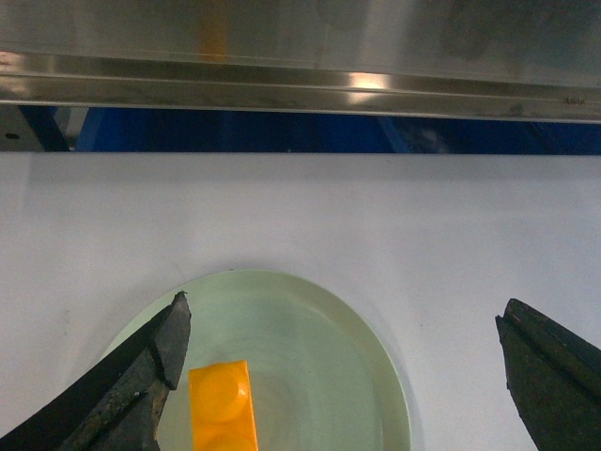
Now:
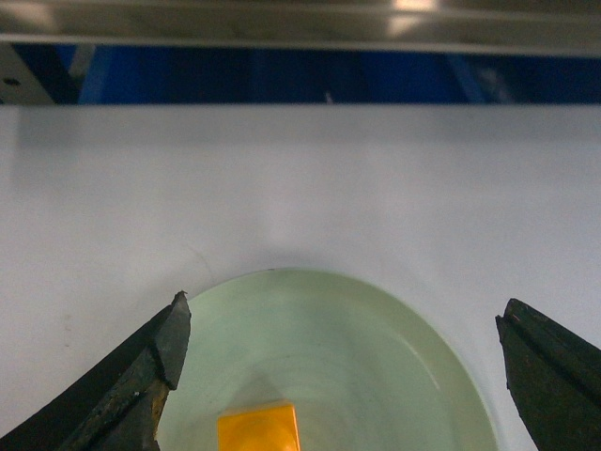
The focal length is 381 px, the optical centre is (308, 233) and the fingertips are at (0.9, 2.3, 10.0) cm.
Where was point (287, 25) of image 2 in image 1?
[247, 96]
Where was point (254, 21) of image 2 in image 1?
[222, 93]
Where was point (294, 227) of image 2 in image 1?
[251, 242]
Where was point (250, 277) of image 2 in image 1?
[214, 276]
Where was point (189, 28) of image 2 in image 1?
[174, 98]
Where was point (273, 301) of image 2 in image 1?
[233, 296]
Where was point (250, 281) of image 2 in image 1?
[214, 281]
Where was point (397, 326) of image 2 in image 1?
[331, 314]
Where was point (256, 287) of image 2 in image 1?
[220, 286]
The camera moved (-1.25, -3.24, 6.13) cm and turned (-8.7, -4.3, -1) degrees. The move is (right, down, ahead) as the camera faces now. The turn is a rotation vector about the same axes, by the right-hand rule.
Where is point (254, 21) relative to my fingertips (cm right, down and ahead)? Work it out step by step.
Same point in image 1: (222, 93)
Lens distortion: small
With the camera's turn undone = (222, 93) rotated by (8.7, 4.3, 1) degrees = (250, 24)
Shift in x = 250 - 254 = -4 px, too small to triangulate
Depth by eye: about 16.4 cm
Right of the camera = (x - centre x) * depth / focal length = (254 - 308) * 16.4 / 381 = -2.3 cm
Down from the camera = (y - centre y) * depth / focal length = (21 - 233) * 16.4 / 381 = -9.1 cm
Offset = (right, down, depth) - fingertips = (-2.3, -9.1, 16.4) - (0.9, 2.3, 10.0) = (-3.2, -11.4, 6.4) cm
Between the fingers? no
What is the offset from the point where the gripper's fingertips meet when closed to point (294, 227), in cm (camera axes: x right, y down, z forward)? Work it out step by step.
Same point in image 1: (251, 242)
Lens distortion: small
With the camera's turn undone = (251, 242) rotated by (8.7, 4.3, 1) degrees = (280, 183)
Shift in y = 183 - 227 = -44 px
Pixels from centre = 183 - 233 = -50 px
Depth = (focal length * move down - pixels from centre * move ahead) / shift = (381 * (-3.24) - (-50) * 6.13) / (-44) = (-1234.44 - (-306.5)) / (-44) = -927.94 / (-44) = 21.1 cm
Right of the camera = (x - centre x) * depth / focal length = (294 - 308) * 21.1 / 381 = -0.8 cm
Down from the camera = (y - centre y) * depth / focal length = (227 - 233) * 21.1 / 381 = -0.3 cm
Offset = (right, down, depth) - fingertips = (-0.8, -0.3, 21.1) - (0.9, 2.3, 10.0) = (-1.7, -2.6, 11.1) cm
Between the fingers? no
